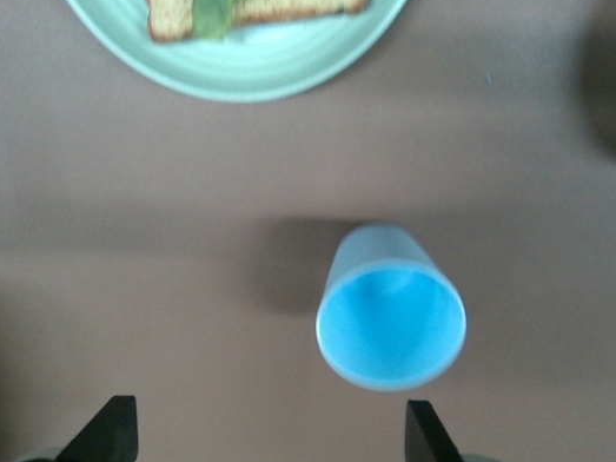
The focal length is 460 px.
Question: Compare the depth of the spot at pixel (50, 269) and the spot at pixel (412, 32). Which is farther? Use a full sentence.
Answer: From the camera's viewpoint, the farther of the spot at pixel (50, 269) and the spot at pixel (412, 32) is the spot at pixel (50, 269).

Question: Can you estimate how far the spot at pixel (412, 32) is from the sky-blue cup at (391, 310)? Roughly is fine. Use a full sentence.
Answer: The segment joining the sky-blue cup at (391, 310) and the spot at pixel (412, 32) has a length of 17 cm.

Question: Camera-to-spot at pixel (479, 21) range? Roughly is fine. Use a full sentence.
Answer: The spot at pixel (479, 21) sits 26 cm from the camera.

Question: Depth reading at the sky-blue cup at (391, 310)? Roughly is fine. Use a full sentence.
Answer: The distance from the camera to the sky-blue cup at (391, 310) is 30 cm.

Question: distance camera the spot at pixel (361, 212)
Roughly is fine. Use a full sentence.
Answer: In this image, the depth of the spot at pixel (361, 212) is roughly 30 cm.

